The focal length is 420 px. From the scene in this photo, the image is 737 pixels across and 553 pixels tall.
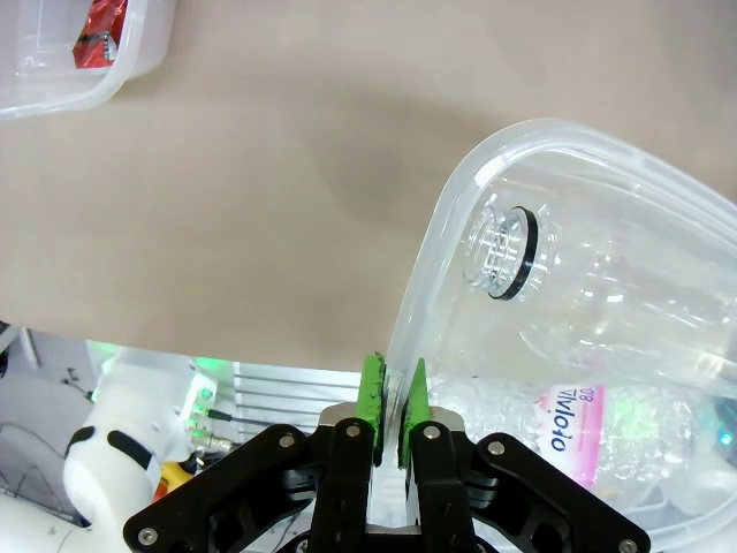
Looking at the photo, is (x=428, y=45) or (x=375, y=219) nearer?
(x=428, y=45)

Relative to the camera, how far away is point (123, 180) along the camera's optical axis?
300 mm

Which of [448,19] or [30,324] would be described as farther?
[30,324]

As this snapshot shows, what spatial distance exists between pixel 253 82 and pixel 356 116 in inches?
3.18

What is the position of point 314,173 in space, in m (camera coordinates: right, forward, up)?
(-0.041, 0.309, 0.083)

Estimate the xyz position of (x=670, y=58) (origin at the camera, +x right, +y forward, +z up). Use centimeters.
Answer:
(27.1, 26.3, 20.1)

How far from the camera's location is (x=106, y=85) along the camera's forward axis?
179mm

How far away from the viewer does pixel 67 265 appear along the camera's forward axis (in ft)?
1.09

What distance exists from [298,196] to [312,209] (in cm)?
1.5

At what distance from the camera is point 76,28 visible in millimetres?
234

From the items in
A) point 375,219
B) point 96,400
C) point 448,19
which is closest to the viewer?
point 448,19

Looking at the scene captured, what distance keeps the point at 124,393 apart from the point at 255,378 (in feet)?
0.63

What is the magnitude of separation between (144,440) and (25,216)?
0.911 feet

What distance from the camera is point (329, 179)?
312mm

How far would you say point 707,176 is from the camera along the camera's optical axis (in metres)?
0.32

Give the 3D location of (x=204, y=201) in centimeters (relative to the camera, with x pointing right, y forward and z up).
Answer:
(-13.2, 31.4, 6.5)

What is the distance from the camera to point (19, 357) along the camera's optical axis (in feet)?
4.65

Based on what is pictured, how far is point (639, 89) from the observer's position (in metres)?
0.28

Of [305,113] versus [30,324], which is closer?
[305,113]

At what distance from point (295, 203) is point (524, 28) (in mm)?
227

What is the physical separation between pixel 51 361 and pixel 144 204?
5.546 ft

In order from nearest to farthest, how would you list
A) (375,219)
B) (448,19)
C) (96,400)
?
(448,19), (375,219), (96,400)

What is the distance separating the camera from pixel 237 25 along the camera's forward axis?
0.25 meters
